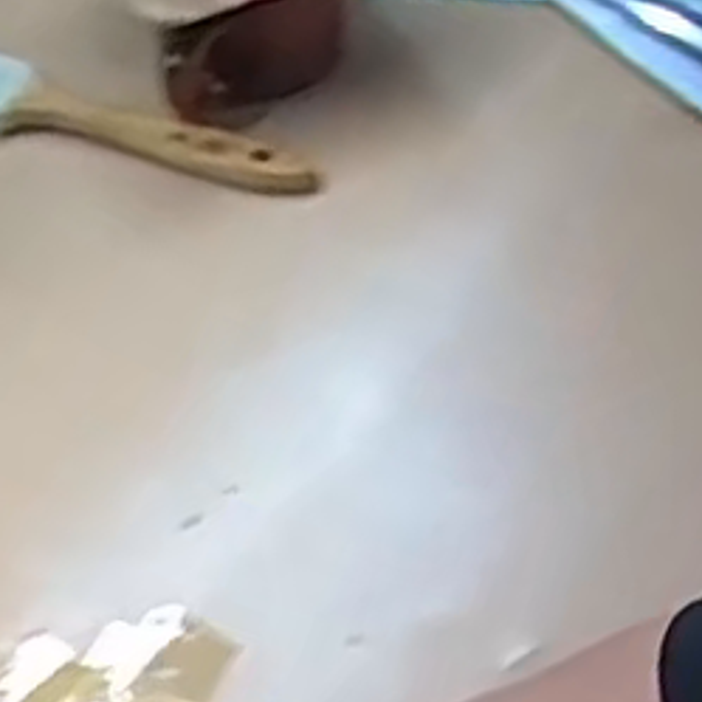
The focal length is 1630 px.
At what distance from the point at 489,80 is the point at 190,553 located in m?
0.242

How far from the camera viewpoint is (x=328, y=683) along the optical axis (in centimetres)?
51.5

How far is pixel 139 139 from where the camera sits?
2.124 feet

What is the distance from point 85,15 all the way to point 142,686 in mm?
264

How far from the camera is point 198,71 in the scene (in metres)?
0.643

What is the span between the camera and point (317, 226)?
2.047 ft

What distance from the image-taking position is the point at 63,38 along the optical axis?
2.125 feet

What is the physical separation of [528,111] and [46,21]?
190mm

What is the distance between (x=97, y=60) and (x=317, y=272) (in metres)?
0.120

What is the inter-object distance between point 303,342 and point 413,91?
124 millimetres

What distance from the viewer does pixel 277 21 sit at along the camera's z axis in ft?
2.000

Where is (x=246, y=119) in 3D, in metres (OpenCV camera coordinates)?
(-0.040, -0.089, 0.651)

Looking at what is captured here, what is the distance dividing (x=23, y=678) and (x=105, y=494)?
2.86 inches

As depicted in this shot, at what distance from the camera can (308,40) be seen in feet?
2.053

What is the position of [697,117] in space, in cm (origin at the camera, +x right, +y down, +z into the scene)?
(13.8, -9.3, 65.2)

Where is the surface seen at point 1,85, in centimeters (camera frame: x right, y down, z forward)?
(-13.7, -10.3, 66.6)

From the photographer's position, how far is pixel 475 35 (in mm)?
691

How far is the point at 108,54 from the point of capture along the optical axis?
2.088ft
